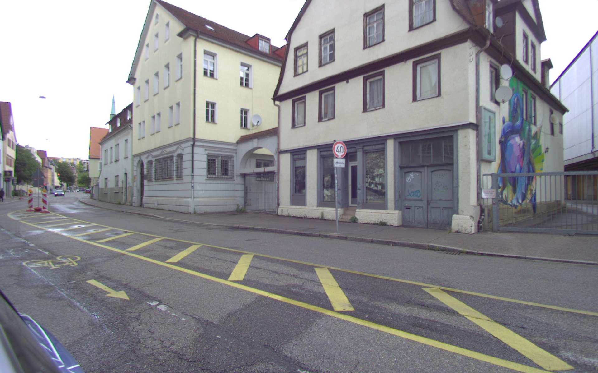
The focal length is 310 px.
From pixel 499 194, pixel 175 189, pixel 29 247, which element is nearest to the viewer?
pixel 29 247

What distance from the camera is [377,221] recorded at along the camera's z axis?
507 inches

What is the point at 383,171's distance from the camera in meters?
13.1

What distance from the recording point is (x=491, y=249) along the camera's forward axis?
321 inches

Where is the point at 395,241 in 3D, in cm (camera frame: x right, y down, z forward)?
(299, 161, 925)

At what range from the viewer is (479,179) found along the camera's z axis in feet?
35.3

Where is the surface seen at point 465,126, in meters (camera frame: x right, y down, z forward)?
(5.81, -1.96, 10.54)

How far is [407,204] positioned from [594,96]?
3259 centimetres

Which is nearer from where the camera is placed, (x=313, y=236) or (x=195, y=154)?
(x=313, y=236)

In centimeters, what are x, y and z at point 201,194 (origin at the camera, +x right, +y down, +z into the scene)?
(-581, 56, 1943)

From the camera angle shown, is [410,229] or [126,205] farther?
[126,205]

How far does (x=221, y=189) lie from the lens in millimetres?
20367

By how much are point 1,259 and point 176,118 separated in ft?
49.3

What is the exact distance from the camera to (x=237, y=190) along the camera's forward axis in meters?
21.0

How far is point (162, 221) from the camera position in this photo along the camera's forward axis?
1642 cm

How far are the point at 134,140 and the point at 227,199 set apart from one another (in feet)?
40.3

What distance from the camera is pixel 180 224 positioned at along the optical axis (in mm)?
14813

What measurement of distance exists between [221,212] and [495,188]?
15126 mm

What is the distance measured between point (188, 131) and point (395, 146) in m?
12.4

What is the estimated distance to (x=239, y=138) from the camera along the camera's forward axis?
69.2 ft

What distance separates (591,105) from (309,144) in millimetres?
33886

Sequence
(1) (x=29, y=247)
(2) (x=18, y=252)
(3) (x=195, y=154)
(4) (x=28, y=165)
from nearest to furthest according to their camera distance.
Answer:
1. (2) (x=18, y=252)
2. (1) (x=29, y=247)
3. (3) (x=195, y=154)
4. (4) (x=28, y=165)

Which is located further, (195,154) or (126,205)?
(126,205)
